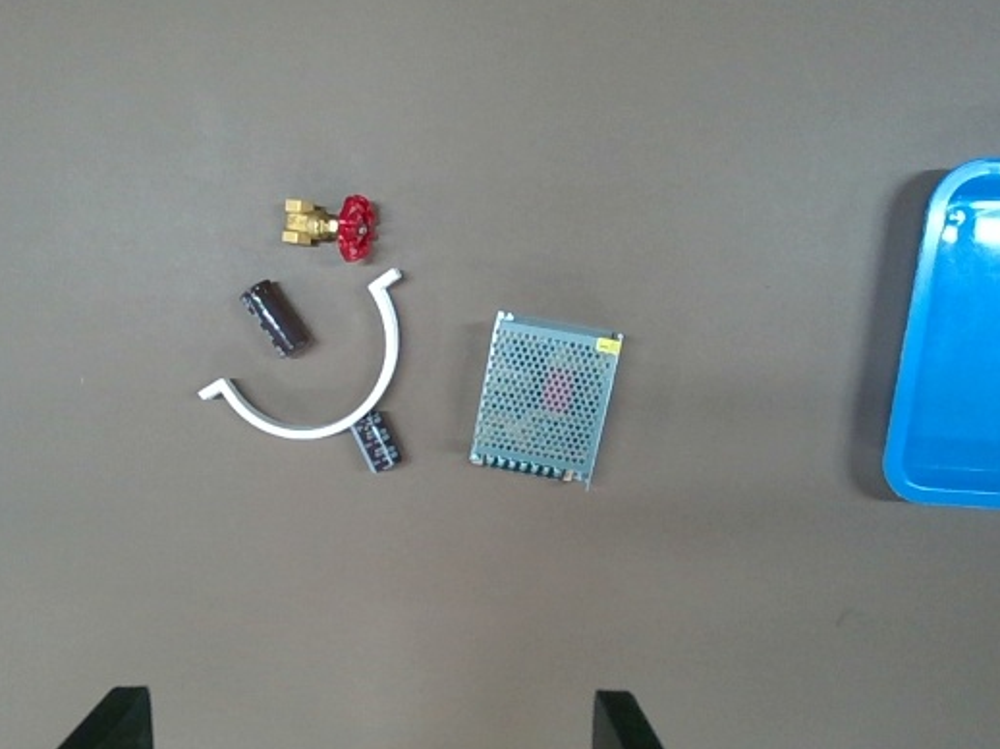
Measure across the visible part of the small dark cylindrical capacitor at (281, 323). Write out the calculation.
Physical size ≈ 6.6 cm
Edge pixels: (253, 286), (302, 350)
Size in the image = √((302 − 253)² + (350 − 286)²) = 81 px
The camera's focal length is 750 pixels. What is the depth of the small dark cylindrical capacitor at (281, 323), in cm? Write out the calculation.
Depth = focal length × physical size ÷ size in the image = 750 × 6.6 ÷ 81 = 61.1 cm
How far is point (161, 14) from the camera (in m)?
0.599
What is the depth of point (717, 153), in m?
0.586
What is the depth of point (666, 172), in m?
0.592
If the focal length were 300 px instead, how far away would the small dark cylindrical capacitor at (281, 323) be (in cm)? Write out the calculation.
Depth = focal length × physical size ÷ size in the image = 300 × 6.6 ÷ 81 = 24.4 cm
